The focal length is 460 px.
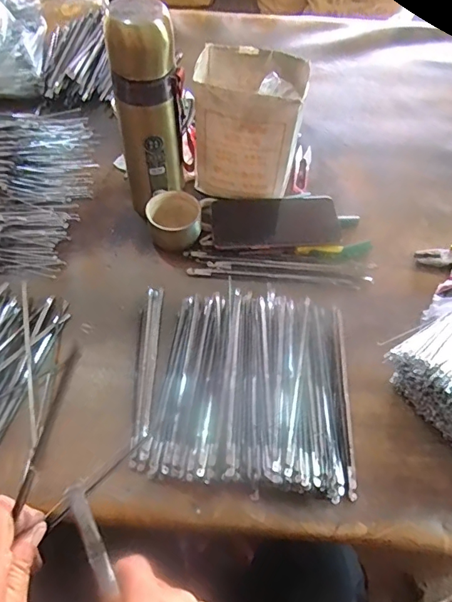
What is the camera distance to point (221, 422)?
43.0 centimetres

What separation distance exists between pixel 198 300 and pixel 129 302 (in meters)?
0.080

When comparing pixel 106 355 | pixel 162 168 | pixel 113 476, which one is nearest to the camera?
pixel 113 476

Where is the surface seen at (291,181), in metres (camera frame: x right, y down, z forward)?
(0.089, -0.163, 0.634)

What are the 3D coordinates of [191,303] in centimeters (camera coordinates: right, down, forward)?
(-3.9, 0.2, 51.7)

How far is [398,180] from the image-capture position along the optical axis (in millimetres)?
658

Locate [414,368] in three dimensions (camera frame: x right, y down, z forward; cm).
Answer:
(17.4, 6.2, 42.9)

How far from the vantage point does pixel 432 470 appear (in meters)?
0.429

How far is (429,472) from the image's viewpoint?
42.7 centimetres

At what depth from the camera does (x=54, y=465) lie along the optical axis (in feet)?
1.378

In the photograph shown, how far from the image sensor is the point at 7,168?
55.8cm

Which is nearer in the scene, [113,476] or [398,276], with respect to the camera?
[113,476]

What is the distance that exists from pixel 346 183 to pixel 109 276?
0.351 m

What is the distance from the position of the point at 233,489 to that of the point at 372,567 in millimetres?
675

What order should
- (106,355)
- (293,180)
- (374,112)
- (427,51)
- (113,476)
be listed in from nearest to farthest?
(113,476) < (106,355) < (293,180) < (374,112) < (427,51)

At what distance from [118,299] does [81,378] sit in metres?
0.103

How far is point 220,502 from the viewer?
0.411 meters

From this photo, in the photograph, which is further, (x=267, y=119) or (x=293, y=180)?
(x=293, y=180)

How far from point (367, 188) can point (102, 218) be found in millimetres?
363

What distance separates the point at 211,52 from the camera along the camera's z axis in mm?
537

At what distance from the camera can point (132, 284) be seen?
538 millimetres

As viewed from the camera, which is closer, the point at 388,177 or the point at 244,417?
the point at 244,417

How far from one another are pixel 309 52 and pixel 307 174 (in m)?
0.302
